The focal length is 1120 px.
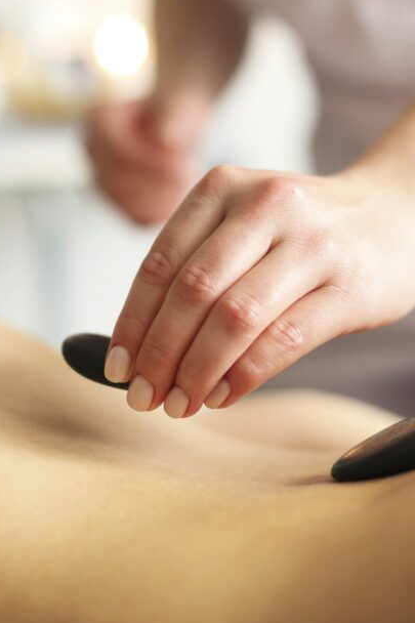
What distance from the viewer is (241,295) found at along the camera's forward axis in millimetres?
501

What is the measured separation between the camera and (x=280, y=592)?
372 millimetres

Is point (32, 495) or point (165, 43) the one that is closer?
point (32, 495)

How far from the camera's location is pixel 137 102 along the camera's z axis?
1.22 meters

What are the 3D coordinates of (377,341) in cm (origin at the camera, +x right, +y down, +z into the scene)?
(16, 3, 105)

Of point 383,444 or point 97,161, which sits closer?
point 383,444

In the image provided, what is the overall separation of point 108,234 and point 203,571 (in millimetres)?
2583

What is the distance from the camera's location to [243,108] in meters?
3.07

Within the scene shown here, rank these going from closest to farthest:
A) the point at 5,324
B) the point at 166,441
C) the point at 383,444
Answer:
the point at 383,444, the point at 166,441, the point at 5,324

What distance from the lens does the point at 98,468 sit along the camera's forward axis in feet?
1.69

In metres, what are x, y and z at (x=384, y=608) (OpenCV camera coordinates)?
(0.05, 0.09, 0.35)

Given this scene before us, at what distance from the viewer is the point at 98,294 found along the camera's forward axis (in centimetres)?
299

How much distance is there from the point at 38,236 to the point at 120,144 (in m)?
1.15

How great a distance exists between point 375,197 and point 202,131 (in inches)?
27.6

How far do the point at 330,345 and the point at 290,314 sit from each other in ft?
1.86

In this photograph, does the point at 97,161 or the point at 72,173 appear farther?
the point at 72,173

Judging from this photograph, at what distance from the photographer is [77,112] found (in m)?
2.50

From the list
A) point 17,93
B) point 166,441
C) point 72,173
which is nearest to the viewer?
point 166,441

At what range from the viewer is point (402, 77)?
105 centimetres

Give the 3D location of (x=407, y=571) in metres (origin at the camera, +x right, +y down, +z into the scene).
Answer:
(0.06, 0.08, 0.36)

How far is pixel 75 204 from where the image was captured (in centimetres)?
234

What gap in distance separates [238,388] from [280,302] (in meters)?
0.04

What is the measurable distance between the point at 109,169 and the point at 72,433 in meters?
0.63
